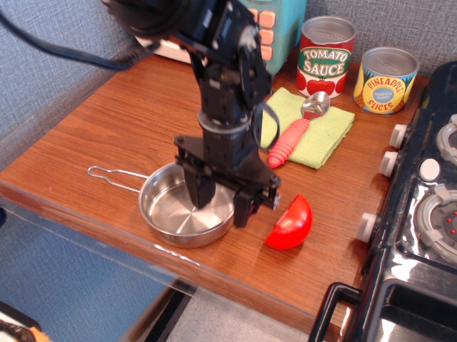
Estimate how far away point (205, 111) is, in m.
0.321
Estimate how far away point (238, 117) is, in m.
0.314
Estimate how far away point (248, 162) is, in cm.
35.5
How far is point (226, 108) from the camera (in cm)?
30.7
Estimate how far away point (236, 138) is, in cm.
32.7
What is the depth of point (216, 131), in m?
0.315
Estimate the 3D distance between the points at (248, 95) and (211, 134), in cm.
5.1
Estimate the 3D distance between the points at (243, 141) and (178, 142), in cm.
6.4
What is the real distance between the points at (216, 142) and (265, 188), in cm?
5.9
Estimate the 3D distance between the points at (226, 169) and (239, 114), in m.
0.053
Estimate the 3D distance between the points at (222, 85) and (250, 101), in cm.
2.4
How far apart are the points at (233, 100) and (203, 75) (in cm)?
2.8
